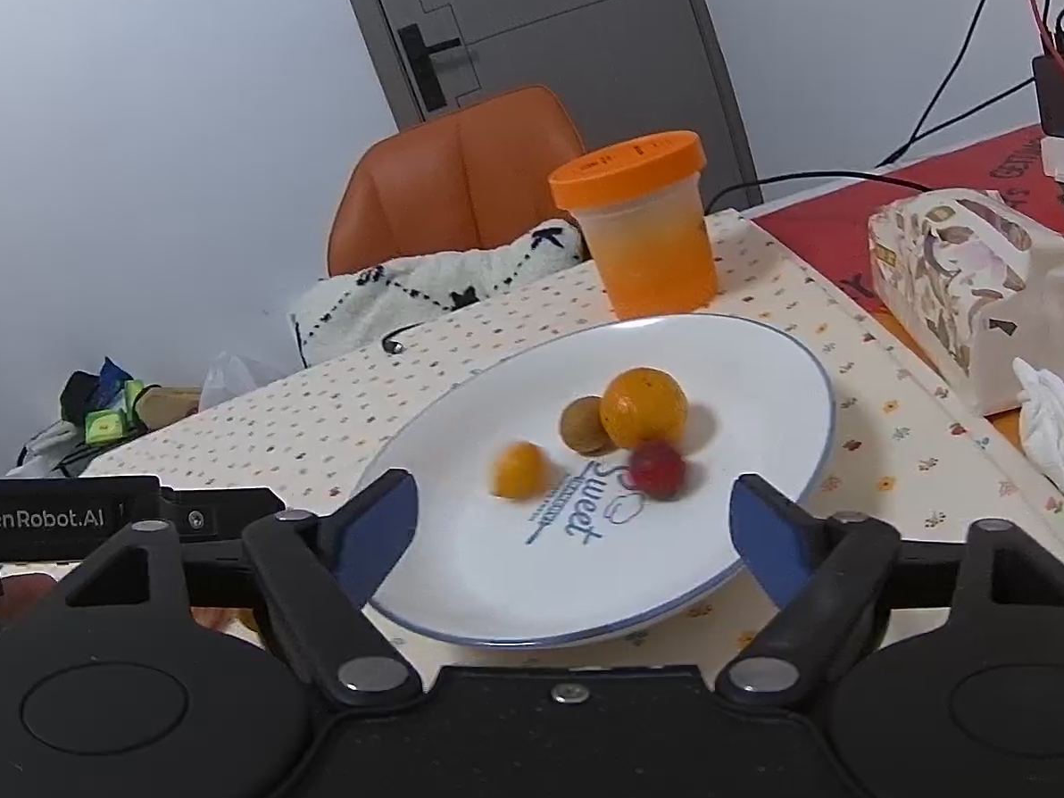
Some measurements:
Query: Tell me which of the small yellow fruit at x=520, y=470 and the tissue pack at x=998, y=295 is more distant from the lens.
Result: It's the small yellow fruit.
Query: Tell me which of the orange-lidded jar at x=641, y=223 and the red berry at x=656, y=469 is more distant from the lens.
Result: It's the orange-lidded jar.
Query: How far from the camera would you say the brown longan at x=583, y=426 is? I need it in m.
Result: The camera is 0.302m from the brown longan at x=583, y=426.
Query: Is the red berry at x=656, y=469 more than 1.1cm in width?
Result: yes
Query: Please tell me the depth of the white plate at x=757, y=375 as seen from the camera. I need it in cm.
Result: Close to 28.2cm.
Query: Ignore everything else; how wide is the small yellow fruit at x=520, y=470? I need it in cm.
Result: 2.6cm or so.
